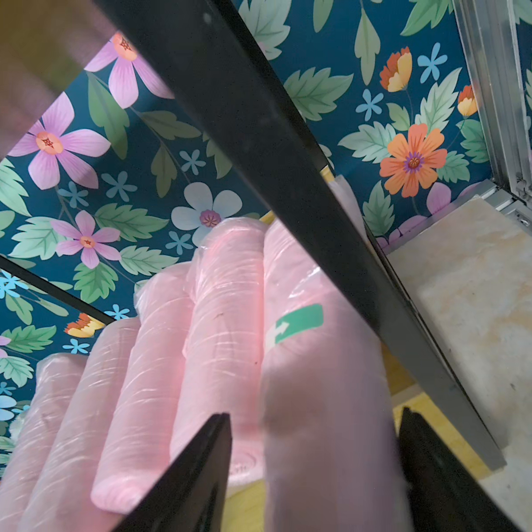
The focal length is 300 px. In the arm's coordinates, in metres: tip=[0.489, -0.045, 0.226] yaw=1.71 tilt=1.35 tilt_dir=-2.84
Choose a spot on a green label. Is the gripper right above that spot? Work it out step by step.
Green label: at (297, 322)
Spot straight below the gripper: (321, 431)
Offset right in the picture ≈ 0.003 m
Offset up in the picture ≈ 0.027 m
Picture right, in the arm's axes = (cos(yaw), sin(yaw)) = (cos(1.71), sin(1.71)) = (-0.139, 0.990)
Picture up, in the arm's axes = (-sin(yaw), cos(yaw)) = (-0.990, -0.139)
Move = offset right · picture right + offset up · picture up = 0.003 · (-0.139, 0.990) + 0.027 · (-0.990, -0.139) = (-0.027, -0.001) m
Target = tip + move = (0.489, -0.045) + (-0.027, -0.001) = (0.462, -0.046) m
Distance to move = √((-0.027)² + (-0.001)²) = 0.027 m
Lined up (within 0.02 m)? 0.027 ≥ 0.02, so no
